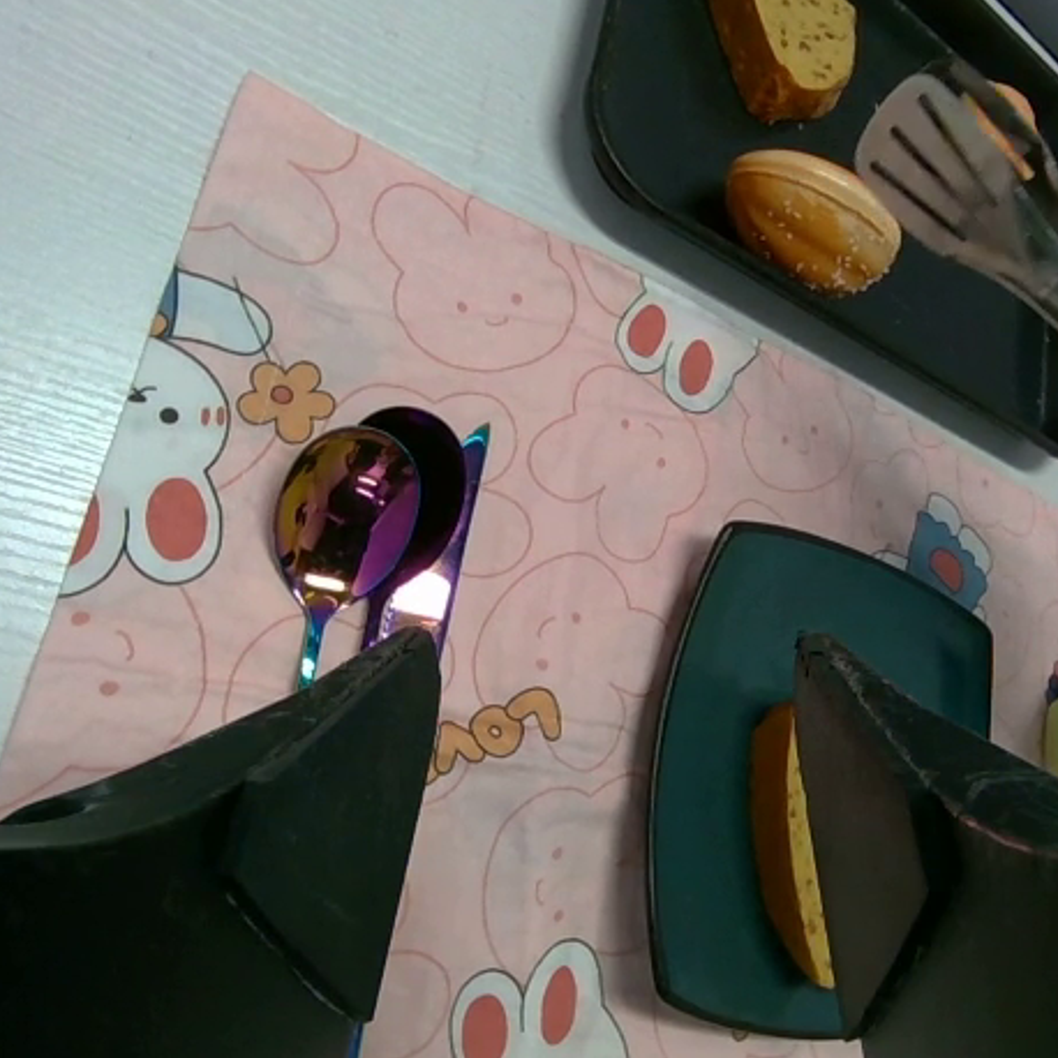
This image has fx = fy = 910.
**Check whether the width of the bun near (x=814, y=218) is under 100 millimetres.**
Yes.

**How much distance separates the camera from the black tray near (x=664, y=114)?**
374 millimetres.

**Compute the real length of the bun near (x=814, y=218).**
82 millimetres.

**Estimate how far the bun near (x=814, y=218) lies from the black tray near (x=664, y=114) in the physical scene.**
80 millimetres.

